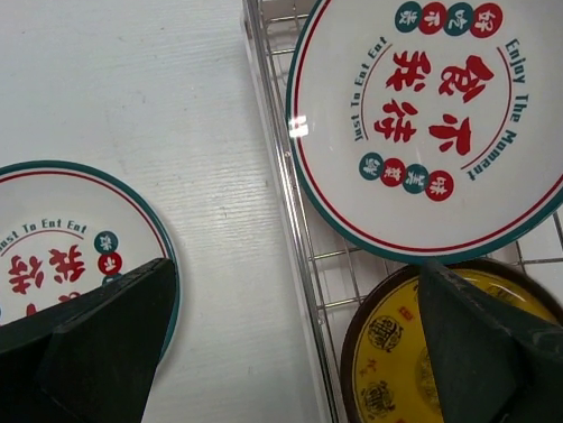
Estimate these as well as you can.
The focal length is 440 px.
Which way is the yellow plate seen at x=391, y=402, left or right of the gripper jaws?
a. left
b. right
b.
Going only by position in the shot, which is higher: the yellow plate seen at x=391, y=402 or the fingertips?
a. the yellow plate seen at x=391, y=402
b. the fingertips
b.
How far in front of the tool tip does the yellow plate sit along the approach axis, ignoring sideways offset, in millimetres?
7 millimetres
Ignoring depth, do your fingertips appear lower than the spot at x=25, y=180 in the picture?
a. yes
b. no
a.
